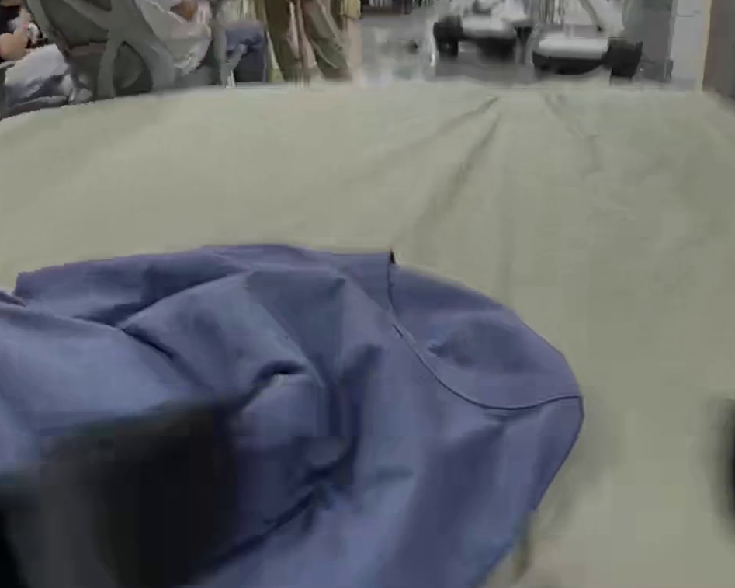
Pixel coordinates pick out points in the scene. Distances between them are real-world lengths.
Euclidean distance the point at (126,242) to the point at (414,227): 27 cm
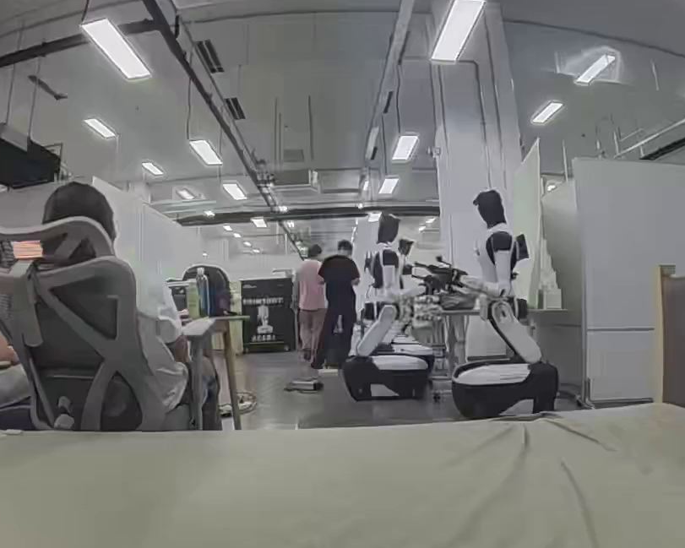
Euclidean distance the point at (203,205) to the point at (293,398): 478 cm
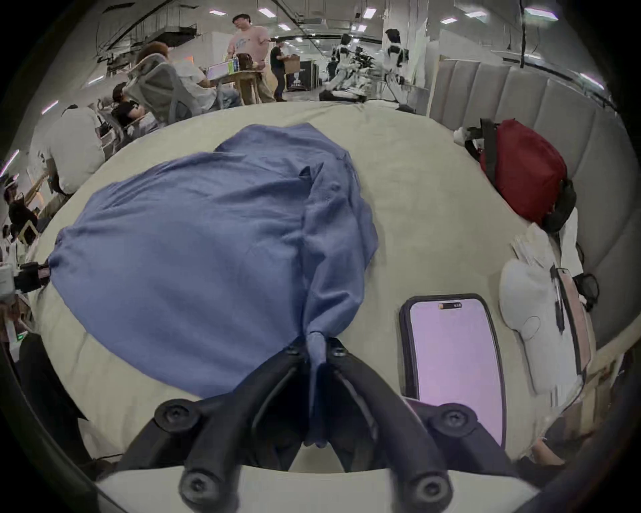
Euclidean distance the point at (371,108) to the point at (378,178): 69 cm
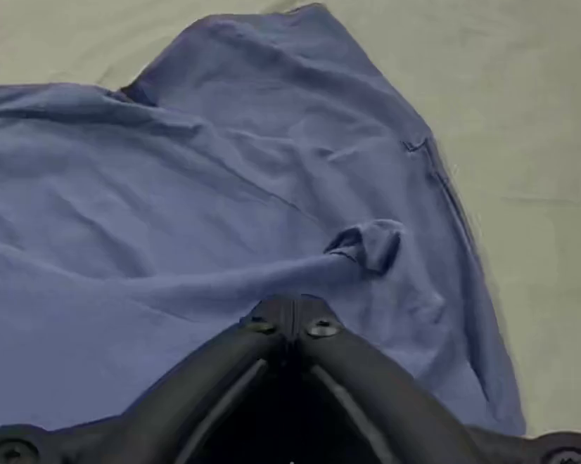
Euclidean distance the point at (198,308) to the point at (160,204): 7 cm
